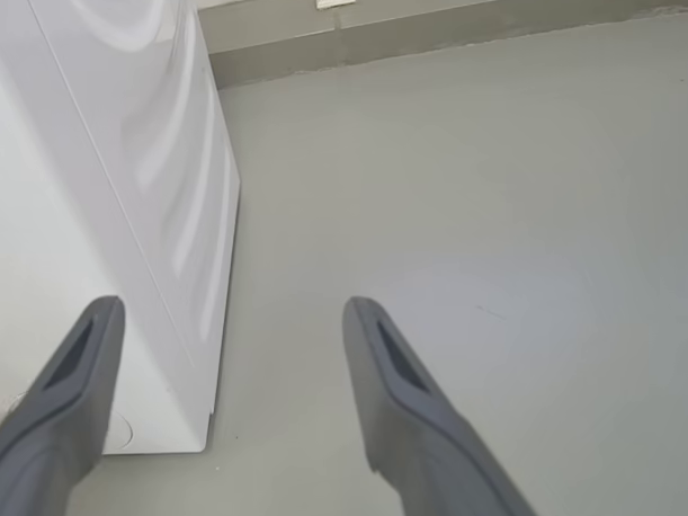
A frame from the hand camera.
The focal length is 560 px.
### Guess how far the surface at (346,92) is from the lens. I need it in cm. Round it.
Roughly 95 centimeters from the viewpoint.

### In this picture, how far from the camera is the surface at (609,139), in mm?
Depth: 780 millimeters.

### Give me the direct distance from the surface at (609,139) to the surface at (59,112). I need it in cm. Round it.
My estimate is 71 centimeters.

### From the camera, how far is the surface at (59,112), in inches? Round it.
Depth: 11 inches.

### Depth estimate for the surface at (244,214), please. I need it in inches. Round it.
I'd say 29 inches.

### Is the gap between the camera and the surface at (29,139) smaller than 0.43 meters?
Yes

